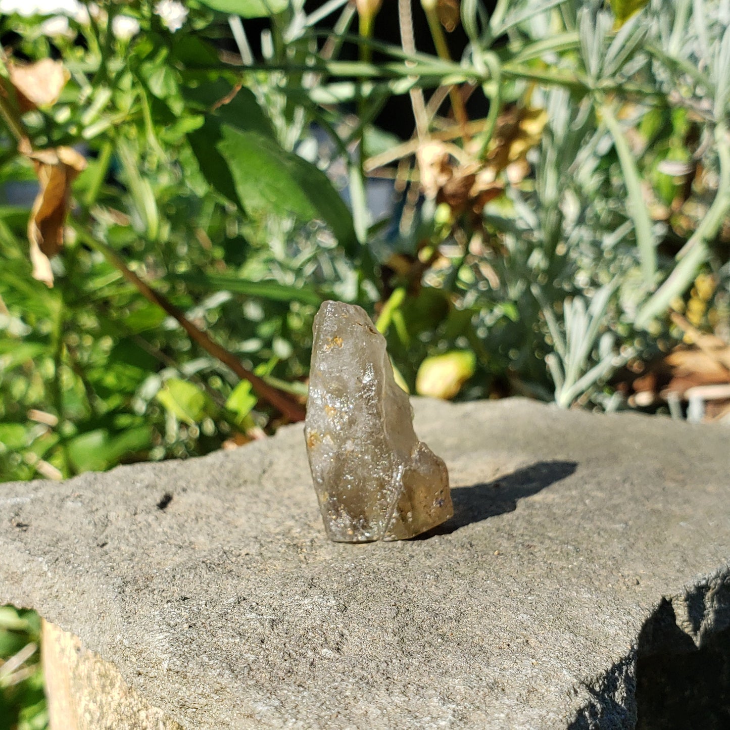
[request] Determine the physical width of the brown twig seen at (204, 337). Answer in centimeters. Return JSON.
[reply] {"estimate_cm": 0.4}
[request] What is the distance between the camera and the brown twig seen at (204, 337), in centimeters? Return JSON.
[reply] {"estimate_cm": 30.3}
